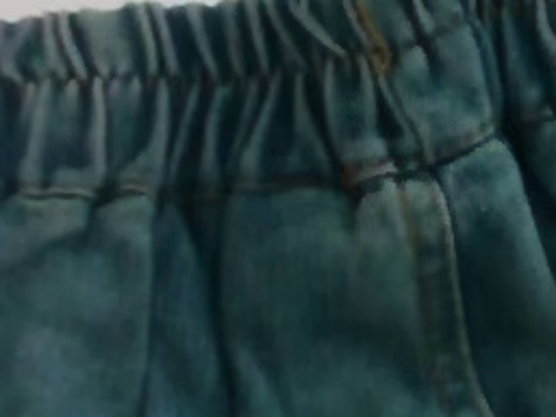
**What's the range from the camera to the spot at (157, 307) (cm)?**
About 30.1 centimeters from the camera.

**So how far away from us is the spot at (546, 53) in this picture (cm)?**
Estimated at 33.3 centimeters.

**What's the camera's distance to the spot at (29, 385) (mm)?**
269 millimeters, roughly.

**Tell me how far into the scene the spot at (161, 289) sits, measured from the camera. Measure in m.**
Close to 0.307 meters.

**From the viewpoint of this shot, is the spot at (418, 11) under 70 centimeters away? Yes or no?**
Yes.

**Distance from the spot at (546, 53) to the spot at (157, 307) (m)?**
Straight line: 0.117 meters.

